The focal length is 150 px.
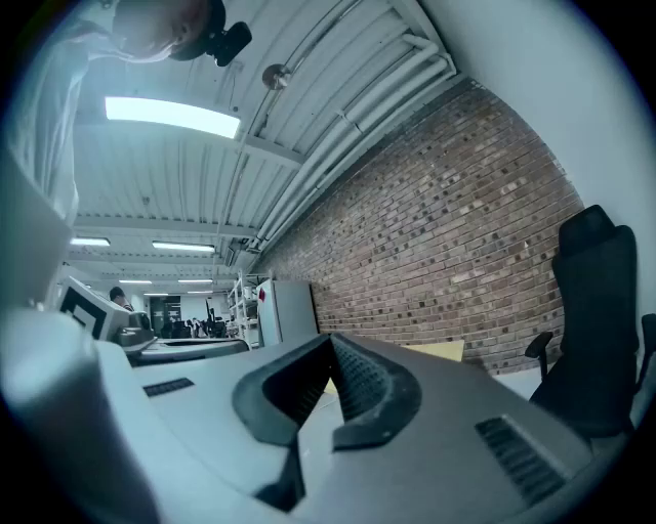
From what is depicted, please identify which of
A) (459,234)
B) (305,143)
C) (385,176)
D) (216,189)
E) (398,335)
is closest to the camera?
(459,234)

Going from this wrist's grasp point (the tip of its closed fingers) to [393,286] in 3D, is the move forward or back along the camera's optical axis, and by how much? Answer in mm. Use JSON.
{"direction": "forward", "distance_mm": 1125}

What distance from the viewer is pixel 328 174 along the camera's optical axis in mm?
1653

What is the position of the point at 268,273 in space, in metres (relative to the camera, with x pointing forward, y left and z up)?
(3.337, 1.398, -0.343)

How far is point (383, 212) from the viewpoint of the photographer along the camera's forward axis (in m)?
1.306

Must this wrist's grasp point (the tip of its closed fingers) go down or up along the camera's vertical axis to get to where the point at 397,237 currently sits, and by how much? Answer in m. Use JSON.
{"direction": "up", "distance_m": 0.225}

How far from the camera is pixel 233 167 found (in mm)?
1609

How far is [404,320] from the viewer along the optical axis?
113.6 centimetres

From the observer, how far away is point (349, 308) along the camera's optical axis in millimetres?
1588

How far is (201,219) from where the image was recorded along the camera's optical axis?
2.299m

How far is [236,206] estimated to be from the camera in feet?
7.551

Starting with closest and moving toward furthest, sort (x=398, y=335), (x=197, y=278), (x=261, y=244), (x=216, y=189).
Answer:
(x=398, y=335) → (x=216, y=189) → (x=261, y=244) → (x=197, y=278)

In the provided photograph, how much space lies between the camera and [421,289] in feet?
3.441

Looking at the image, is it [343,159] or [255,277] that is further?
[255,277]

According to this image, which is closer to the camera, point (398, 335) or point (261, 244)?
point (398, 335)

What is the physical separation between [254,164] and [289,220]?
0.961m

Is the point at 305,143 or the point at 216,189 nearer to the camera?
the point at 305,143

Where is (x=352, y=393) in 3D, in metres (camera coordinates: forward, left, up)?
(0.075, -0.013, -0.082)

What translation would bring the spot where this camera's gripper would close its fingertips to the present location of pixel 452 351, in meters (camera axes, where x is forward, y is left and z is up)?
(0.502, -0.646, -0.434)

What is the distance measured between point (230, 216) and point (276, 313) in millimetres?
2063

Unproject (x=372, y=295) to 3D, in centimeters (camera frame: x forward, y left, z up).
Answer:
(137.5, -39.3, -33.9)

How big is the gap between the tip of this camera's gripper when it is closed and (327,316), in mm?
1851

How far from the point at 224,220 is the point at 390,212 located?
2809 mm

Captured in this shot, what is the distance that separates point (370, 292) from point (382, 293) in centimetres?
12.9

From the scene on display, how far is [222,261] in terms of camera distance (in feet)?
12.206

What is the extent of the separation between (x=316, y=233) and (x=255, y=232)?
1.710 m

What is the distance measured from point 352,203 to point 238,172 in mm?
1521
